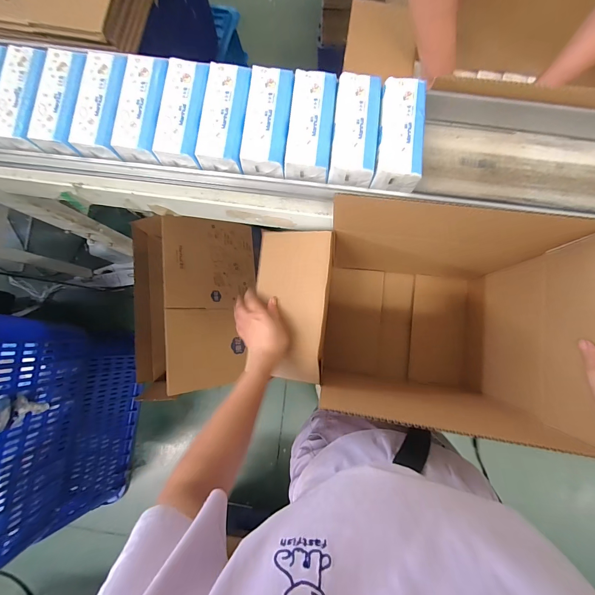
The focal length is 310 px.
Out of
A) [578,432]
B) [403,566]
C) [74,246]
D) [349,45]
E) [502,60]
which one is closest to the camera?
[403,566]

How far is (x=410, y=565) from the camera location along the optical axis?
184 mm

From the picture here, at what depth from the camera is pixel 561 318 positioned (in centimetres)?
43.8

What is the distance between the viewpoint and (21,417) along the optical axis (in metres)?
0.763

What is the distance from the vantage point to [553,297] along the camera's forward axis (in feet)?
1.502

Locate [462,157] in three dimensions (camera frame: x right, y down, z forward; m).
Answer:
(0.267, -0.227, 0.500)

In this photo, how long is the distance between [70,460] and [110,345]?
70.2cm

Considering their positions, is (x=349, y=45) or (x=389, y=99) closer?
(x=389, y=99)

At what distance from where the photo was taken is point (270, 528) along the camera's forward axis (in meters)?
0.202

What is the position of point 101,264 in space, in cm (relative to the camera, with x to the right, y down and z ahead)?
(-90.2, -14.9, 141.9)

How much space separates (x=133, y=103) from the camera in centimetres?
42.5

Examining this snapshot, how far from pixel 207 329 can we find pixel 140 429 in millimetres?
658

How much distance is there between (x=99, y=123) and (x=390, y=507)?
555mm

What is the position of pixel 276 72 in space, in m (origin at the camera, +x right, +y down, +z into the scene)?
(-0.030, -0.312, 0.427)

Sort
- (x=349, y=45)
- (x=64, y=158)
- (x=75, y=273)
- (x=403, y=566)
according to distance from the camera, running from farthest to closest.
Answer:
(x=75, y=273)
(x=349, y=45)
(x=64, y=158)
(x=403, y=566)

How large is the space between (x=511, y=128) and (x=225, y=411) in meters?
0.612

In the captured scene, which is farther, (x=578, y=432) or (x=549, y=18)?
(x=549, y=18)

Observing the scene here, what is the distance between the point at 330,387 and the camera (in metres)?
0.755

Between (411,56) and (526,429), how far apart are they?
2.279ft

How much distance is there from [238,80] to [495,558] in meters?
0.559

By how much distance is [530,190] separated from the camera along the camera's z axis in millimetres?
484

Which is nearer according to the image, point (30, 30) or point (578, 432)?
point (578, 432)

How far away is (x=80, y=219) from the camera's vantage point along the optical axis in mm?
788
